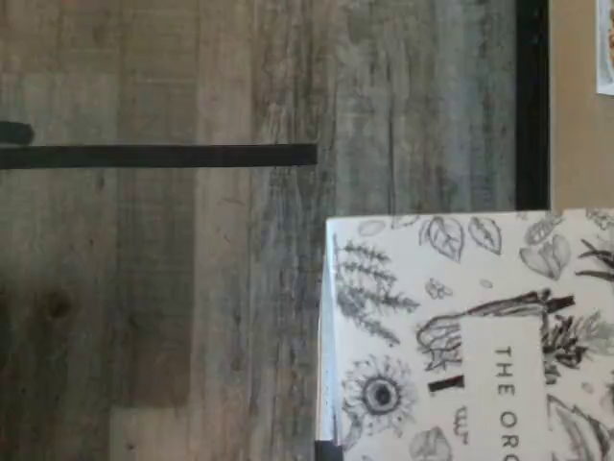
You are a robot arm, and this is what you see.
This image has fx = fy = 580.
Query: What's the z-distance of point (71, 274) from the camera?
A. 0.483 m
B. 0.859 m
C. 0.272 m
Result: A
Query: Quick one: depth of point (278, 303)?
A. 0.300 m
B. 0.483 m
Result: B
Query: How far is point (5, 383) from where the picture was taken?
A. 0.961 m
B. 0.476 m
Result: B
Query: From this vantage point, how far off is point (507, 168)?
A. 0.495 m
B. 0.258 m
C. 0.951 m
Result: A
